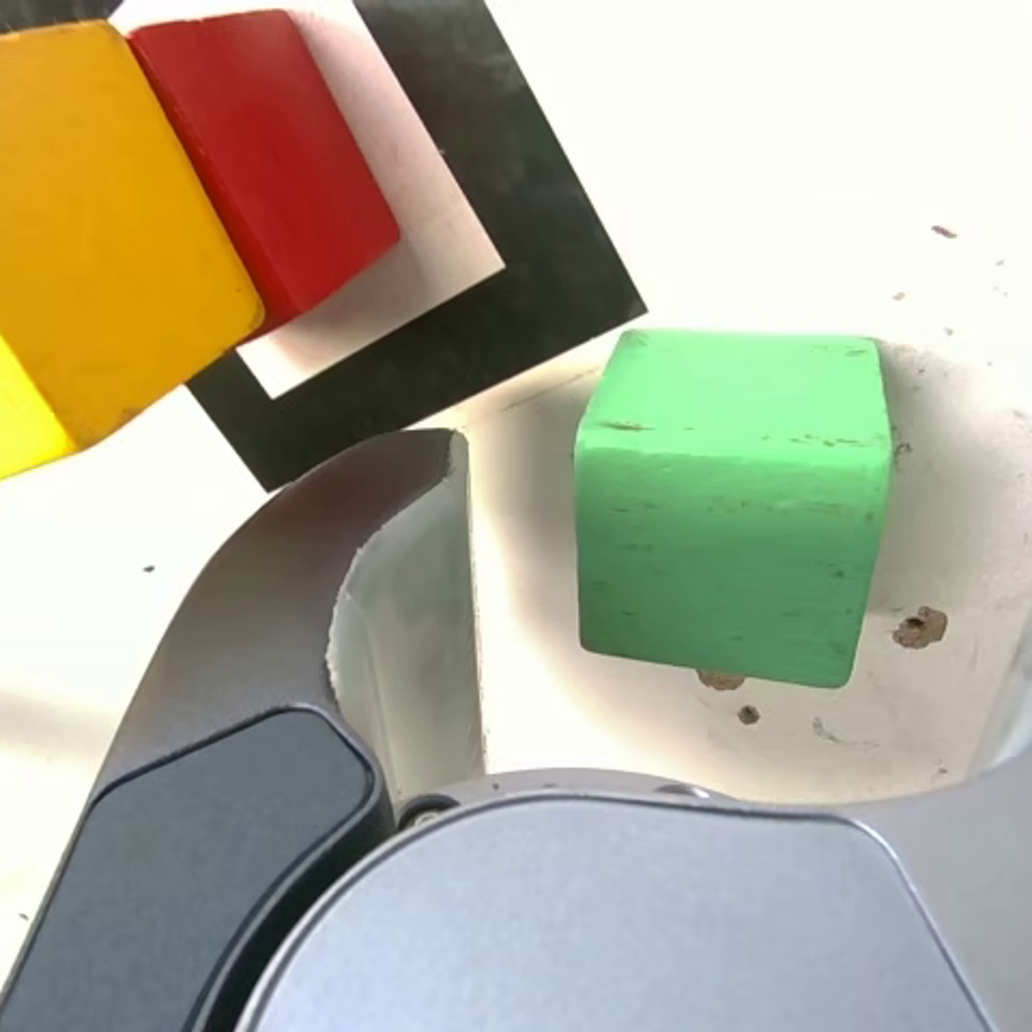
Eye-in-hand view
**Cutting away the image from the bottom up, is the green cube at 732,450 gone before the red cube at 244,95? Format: JSON**
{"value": "yes"}

**If this photo were flipped top-to-bottom, on which side would the red cube at 244,95 appear, left or right? Format: JSON**
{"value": "left"}

**Seen from the camera, does reaching the red cube at 244,95 from its left put the hand between the yellow cube at 9,267 and the red cube at 244,95? Format: JSON**
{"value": "yes"}

**If this photo were mirrored left to right, would the yellow cube at 9,267 end up on the left half? Format: JSON**
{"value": "no"}

